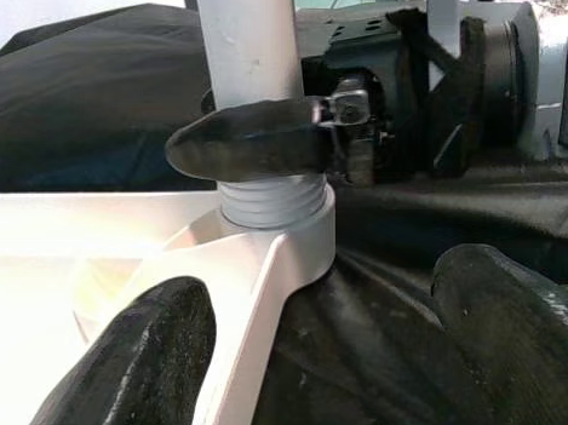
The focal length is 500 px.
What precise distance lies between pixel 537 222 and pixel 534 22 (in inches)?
4.60

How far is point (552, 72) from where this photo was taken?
16.3 cm

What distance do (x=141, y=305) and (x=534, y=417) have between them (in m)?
0.062

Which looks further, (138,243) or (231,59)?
(138,243)

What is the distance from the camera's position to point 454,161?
18.5 cm

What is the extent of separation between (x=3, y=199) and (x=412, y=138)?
22.0 cm

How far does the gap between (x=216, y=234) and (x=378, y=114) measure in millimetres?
96

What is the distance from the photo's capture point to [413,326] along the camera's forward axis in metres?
0.214

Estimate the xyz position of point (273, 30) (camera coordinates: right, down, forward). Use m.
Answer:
(-0.004, -0.068, 0.187)

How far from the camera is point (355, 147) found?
181 mm

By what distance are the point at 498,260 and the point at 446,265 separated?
1.5 cm

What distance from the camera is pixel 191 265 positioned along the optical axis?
21.6 cm

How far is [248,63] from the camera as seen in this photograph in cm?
19.1

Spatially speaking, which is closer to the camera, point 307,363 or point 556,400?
point 556,400

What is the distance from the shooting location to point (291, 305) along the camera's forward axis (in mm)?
233

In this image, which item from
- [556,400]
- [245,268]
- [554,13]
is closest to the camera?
[556,400]

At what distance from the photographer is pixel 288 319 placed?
0.743 feet

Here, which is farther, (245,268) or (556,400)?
(245,268)

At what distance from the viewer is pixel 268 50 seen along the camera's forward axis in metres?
0.189

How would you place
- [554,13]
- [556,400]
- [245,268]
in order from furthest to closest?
[245,268] > [554,13] > [556,400]

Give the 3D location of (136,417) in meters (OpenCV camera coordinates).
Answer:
(-0.019, 0.026, 0.062)

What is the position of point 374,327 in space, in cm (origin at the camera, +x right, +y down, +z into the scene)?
(4.1, 5.1, 21.7)

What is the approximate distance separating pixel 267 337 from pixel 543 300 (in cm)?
14.1
